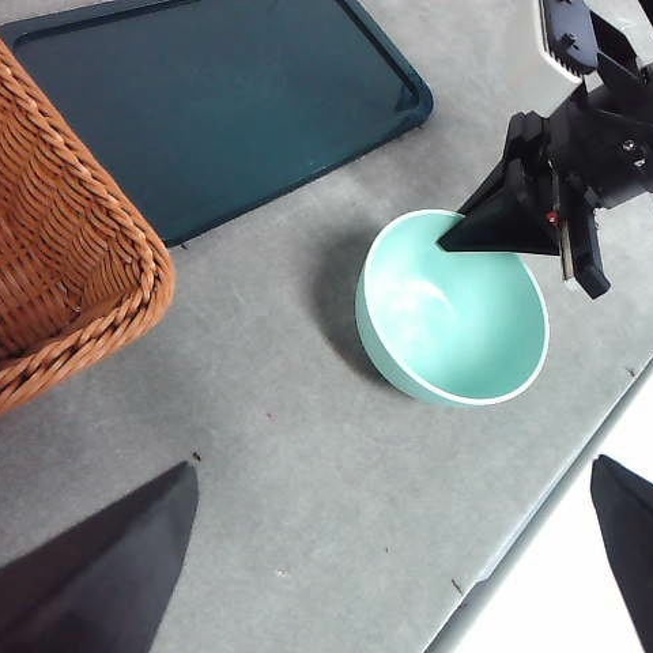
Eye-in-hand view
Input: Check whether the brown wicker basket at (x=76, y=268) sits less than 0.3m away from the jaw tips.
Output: yep
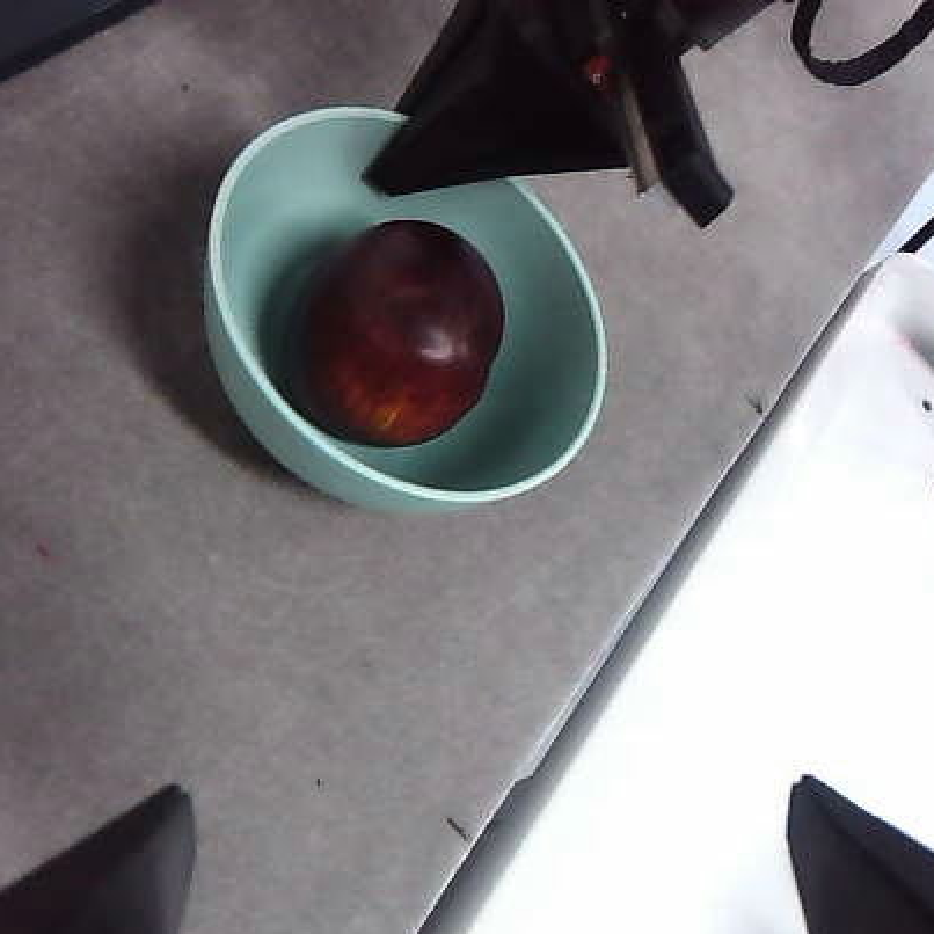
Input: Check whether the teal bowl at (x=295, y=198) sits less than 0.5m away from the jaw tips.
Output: yep
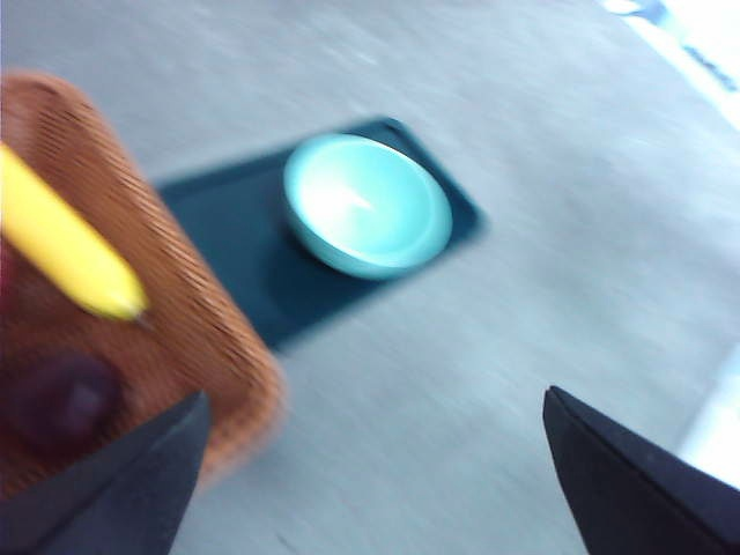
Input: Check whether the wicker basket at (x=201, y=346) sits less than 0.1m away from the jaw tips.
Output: nope
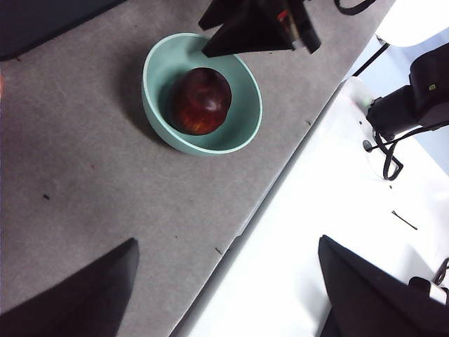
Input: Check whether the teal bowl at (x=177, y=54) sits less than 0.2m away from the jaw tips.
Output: nope
